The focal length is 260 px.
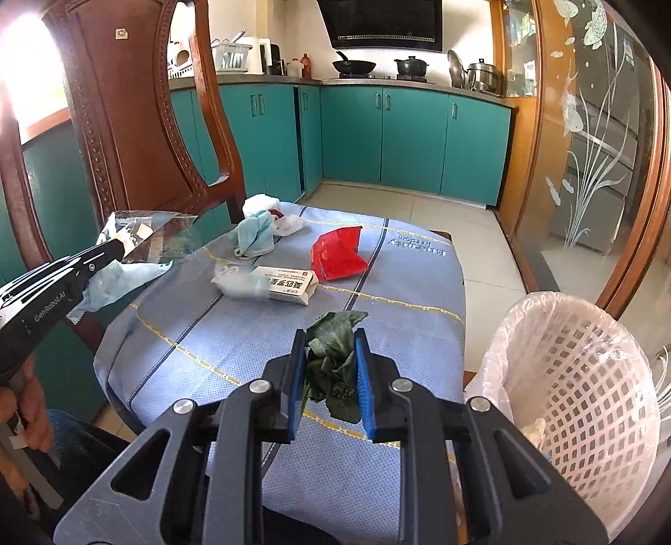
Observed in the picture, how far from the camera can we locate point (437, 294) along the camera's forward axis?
294 mm

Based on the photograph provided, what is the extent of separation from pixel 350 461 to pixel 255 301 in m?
0.210

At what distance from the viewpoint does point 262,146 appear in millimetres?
1063

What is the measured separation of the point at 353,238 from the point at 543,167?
3.706ft

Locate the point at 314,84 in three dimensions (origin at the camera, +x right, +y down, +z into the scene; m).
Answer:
(-0.117, -1.178, 1.310)

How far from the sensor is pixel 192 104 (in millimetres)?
612

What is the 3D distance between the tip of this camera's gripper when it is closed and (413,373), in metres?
0.123

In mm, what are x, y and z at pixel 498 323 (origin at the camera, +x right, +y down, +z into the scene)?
(609, 193, 795)

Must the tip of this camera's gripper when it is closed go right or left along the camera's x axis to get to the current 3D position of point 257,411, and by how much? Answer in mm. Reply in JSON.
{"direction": "left", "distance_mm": 24}

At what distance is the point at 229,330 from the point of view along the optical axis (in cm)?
26.6

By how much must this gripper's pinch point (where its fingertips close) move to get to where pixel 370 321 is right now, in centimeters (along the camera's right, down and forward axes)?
(3.8, 1.6, 13.9)

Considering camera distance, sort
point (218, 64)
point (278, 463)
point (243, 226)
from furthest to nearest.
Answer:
1. point (218, 64)
2. point (243, 226)
3. point (278, 463)

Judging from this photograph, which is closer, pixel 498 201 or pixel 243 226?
pixel 243 226

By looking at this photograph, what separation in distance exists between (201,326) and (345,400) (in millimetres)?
230

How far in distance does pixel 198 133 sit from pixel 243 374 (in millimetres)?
812

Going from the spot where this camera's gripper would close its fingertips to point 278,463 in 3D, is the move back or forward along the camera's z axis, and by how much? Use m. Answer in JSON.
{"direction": "forward", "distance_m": 0.023}

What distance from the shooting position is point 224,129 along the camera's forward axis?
39.3 centimetres

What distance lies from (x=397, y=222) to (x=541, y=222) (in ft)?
3.048

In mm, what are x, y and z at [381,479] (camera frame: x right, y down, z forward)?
(35, 151, 138)

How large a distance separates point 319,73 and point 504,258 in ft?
6.583

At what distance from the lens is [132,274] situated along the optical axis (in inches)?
5.46

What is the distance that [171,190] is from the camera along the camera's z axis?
1.033ft

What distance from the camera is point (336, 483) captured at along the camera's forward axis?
0.455 feet

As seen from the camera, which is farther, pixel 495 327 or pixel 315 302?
pixel 495 327

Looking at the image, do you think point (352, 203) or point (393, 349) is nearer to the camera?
point (393, 349)

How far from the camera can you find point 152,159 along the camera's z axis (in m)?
0.273

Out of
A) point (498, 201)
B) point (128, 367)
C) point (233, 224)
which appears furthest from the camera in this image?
point (498, 201)
